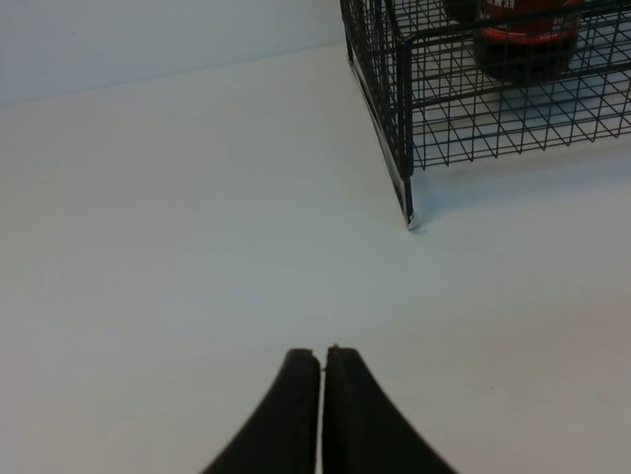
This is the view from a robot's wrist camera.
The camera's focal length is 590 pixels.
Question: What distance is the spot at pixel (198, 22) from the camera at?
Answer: About 54.2 centimetres.

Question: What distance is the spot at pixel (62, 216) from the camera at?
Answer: About 42.7 centimetres.

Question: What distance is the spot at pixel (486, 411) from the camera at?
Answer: About 26.8 centimetres.

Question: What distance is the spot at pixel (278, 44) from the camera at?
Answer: About 56.6 centimetres.

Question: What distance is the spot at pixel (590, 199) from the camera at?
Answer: About 36.3 centimetres.

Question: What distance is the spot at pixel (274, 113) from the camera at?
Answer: About 49.4 centimetres.

